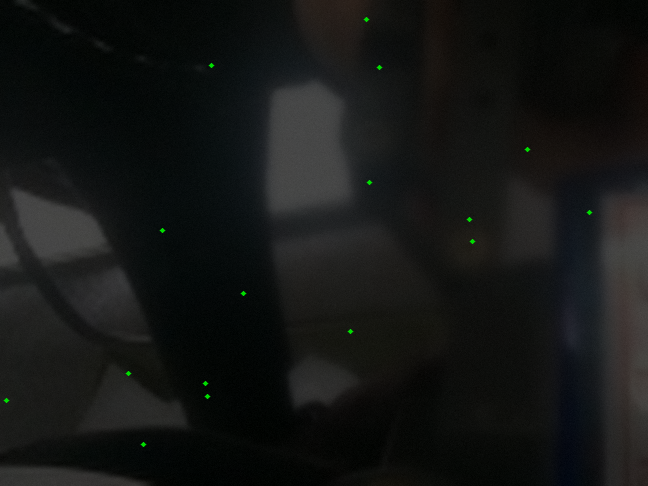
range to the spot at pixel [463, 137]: 0.15 metres.
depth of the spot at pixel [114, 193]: 0.45 metres.
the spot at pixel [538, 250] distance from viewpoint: 0.35 metres.
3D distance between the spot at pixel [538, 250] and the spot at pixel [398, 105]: 0.20 metres.
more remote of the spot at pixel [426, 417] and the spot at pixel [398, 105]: The spot at pixel [398, 105].
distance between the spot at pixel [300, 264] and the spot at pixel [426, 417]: 1.33 metres.
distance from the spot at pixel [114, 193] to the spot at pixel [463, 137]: 0.32 metres.
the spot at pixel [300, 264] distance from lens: 1.41 metres.
